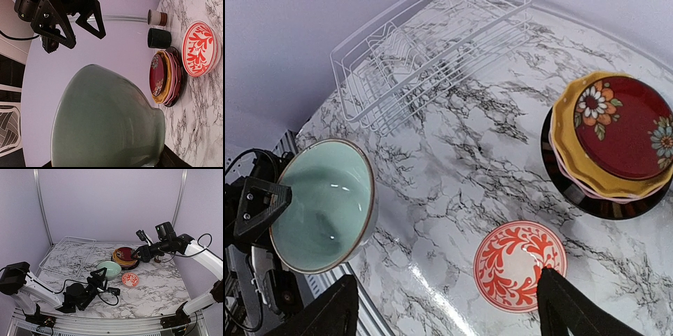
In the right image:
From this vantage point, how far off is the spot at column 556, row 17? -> Looks like 0.451 m.
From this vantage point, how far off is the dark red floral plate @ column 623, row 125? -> Looks like 0.262 m.
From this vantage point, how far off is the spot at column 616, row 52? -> Looks like 0.363 m.
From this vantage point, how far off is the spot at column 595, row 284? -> Looks like 0.259 m.
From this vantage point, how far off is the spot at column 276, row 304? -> Looks like 0.168 m.
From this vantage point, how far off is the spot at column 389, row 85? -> Looks like 0.555 m.
